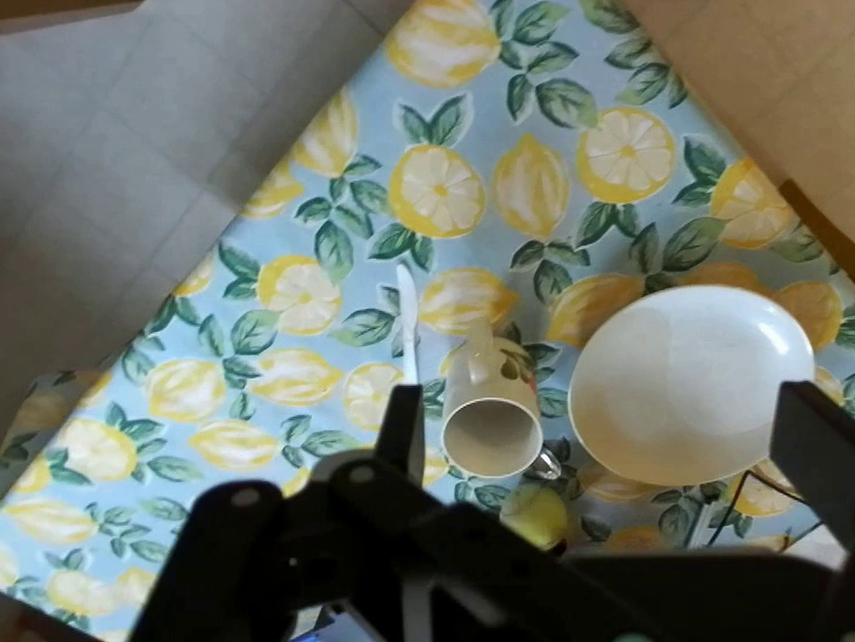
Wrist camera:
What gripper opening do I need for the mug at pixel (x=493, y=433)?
To grasp the mug at pixel (x=493, y=433), the gripper must open about 7.3 cm.
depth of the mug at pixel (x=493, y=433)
From the viewpoint of this photo, the mug at pixel (x=493, y=433) is 58.0 cm away.
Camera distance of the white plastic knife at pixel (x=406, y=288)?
The estimated depth of the white plastic knife at pixel (x=406, y=288) from the camera is 56.4 cm.
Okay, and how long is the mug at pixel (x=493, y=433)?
Measured along its longest side, the mug at pixel (x=493, y=433) is about 11.8 cm.
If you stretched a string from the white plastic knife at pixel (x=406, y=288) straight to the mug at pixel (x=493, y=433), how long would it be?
In the real scene, the white plastic knife at pixel (x=406, y=288) and the mug at pixel (x=493, y=433) are separated by 15.0 cm, point to point.
